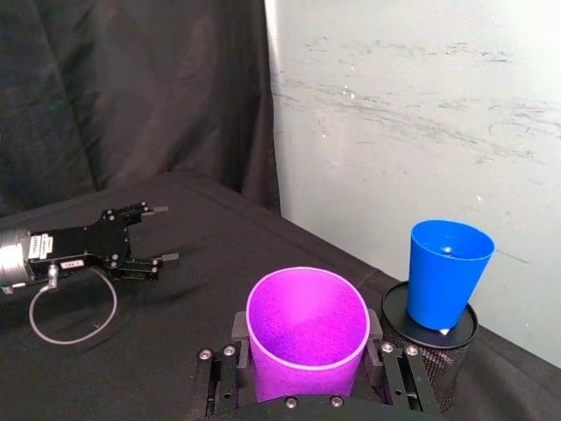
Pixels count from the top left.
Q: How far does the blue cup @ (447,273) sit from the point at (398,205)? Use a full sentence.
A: The distance separating the point at (398,205) and the blue cup @ (447,273) is roughly 54.3cm.
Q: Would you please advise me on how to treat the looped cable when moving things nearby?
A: Please keep the loop clear of moving parts and avoid pulling or snagging it.
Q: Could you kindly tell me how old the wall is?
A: Sorry, I can't tell its age.
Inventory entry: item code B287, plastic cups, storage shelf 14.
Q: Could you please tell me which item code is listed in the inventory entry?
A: The item code listed is B287.
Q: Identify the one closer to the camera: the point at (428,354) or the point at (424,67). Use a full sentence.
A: Of the point at (424,67) and the point at (428,354), the one nearer the lens is the point at (428,354).
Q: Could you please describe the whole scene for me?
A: A gripper in the foreground holds a purple cup above a black cloth-covered surface. To the right, a blue cup sits on a black mesh container, and another robotic gripper extends in from the left. A dark curtain hangs in the background.
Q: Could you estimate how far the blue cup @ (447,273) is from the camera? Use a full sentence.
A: The distance between the camera and the blue cup @ (447,273) comes out to 26.3cm.
